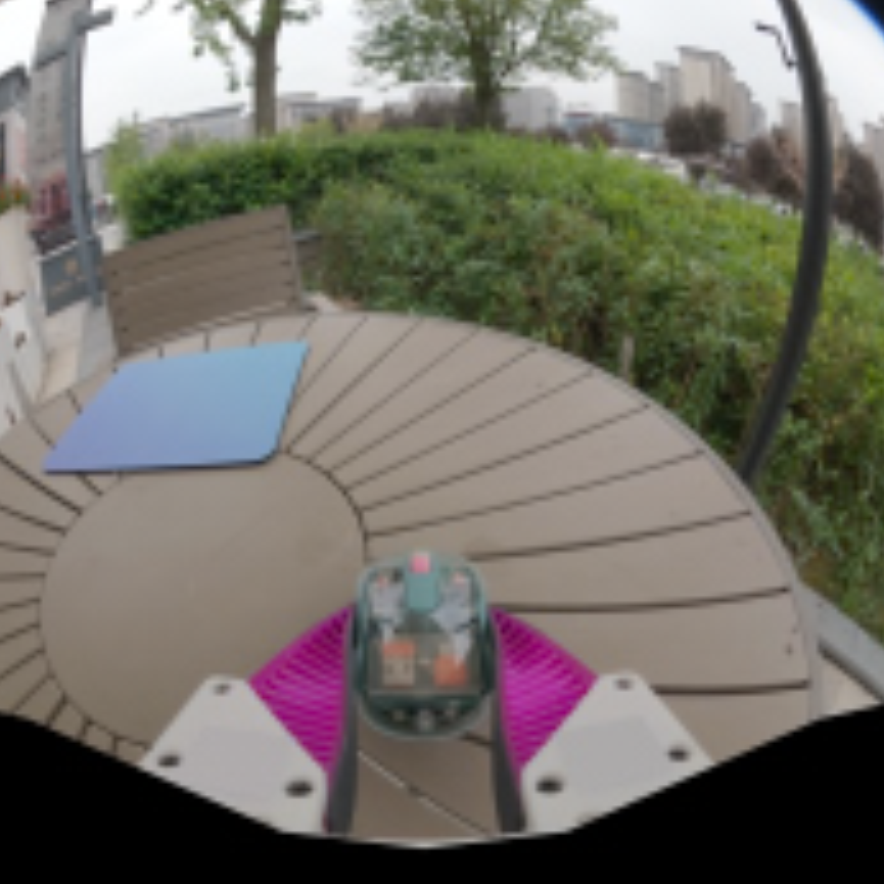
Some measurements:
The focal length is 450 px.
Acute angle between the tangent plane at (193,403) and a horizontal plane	1°
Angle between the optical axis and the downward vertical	52°
